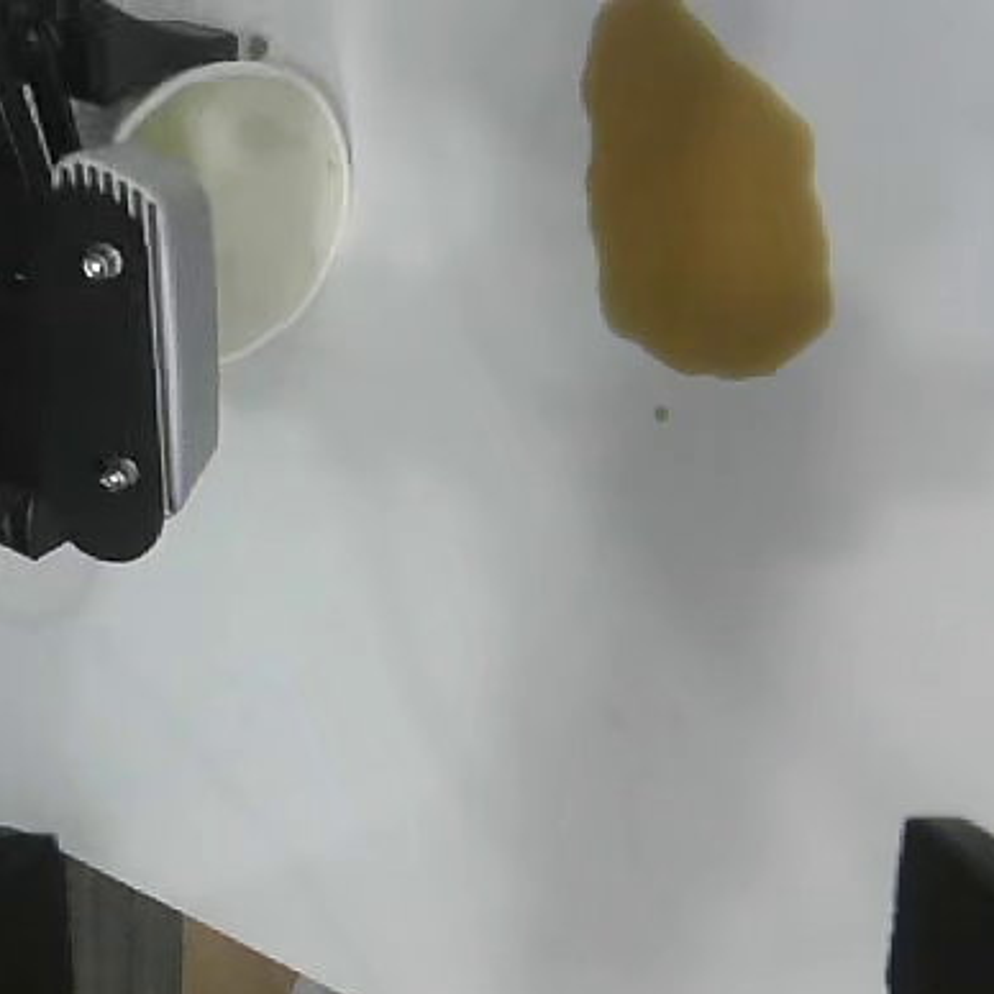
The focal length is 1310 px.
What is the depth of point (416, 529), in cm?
39.0
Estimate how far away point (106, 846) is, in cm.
47.8
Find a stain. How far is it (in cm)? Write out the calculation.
Position in the image: (708, 216)
Edge pixels: (591, 197), (813, 177)
Apparent span = √((813 − 591)² + (197 − 177)²) = 223 px
Actual span ≈ 5.8 cm
Distance = focal length × actual span ÷ apparent span = 1310 × 5.8 ÷ 223 = 34.1 cm
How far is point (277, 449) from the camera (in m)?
0.416
